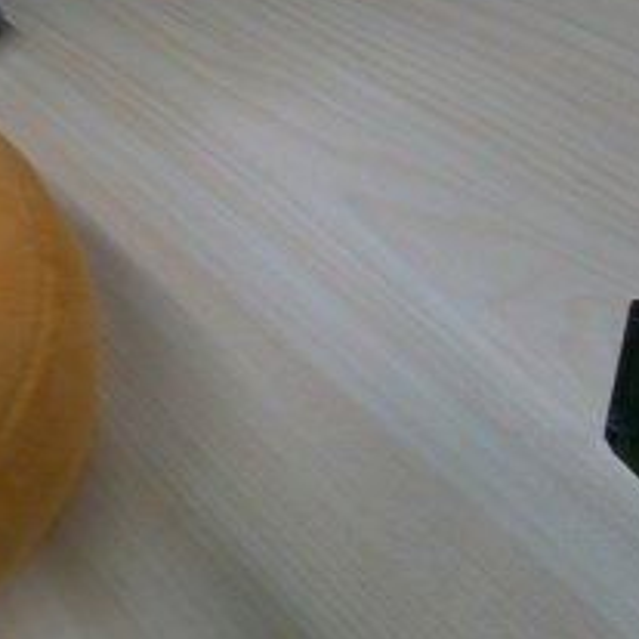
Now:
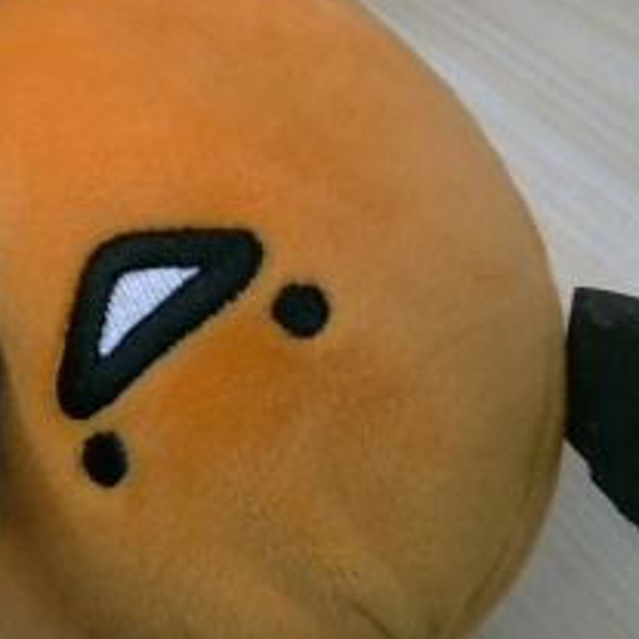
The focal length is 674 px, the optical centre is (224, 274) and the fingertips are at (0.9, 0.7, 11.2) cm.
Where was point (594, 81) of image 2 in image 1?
[231, 143]
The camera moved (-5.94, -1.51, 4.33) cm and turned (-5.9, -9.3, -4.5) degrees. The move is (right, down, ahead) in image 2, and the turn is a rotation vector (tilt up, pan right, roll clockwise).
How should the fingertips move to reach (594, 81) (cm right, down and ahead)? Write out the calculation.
Same point in image 1: (231, 143)
Lens distortion: small
Without the rotation = (231, 143) rotated by (5.9, 9.3, 4.5) degrees = (357, 72)
Shift in x = 357 - 594 = -237 px
Pixels from centre = 357 - 224 = 133 px
Depth = (focal length * move right - pixels from centre * move ahead) / shift = (674 * (-5.94) - 133 * 4.33) / (-237) = (-4003.56 - 575.89) / (-237) = -4579.45 / (-237) = 19.3 cm
Right of the camera = (x - centre x) * depth / focal length = (594 - 224) * 19.3 / 674 = 10.6 cm
Down from the camera = (y - centre y) * depth / focal length = (81 - 274) * 19.3 / 674 = -5.5 cm
From the fingertips = (right, down, depth) - fingertips = (10.6, -5.5, 19.3) - (0.9, 0.7, 11.2) = (9.7, -6.2, 8.1) cm
Between the fingers? no
